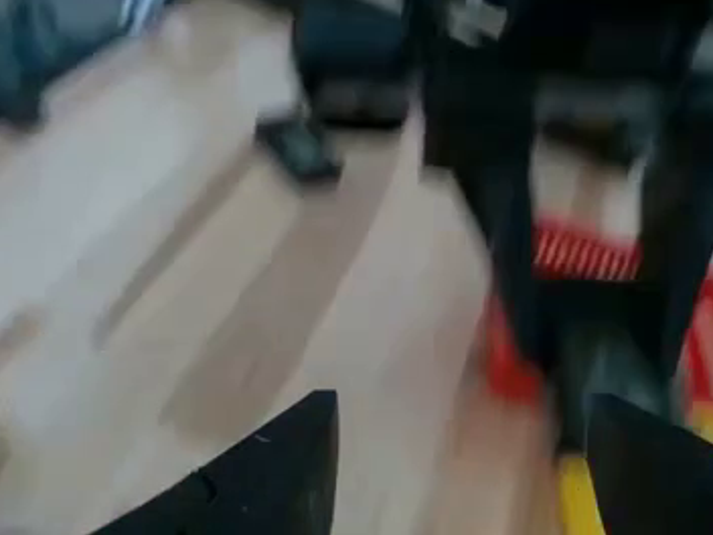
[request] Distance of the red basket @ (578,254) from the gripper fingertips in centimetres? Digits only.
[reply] 33
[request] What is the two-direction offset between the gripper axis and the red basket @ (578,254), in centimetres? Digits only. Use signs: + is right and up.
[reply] [10, -6]
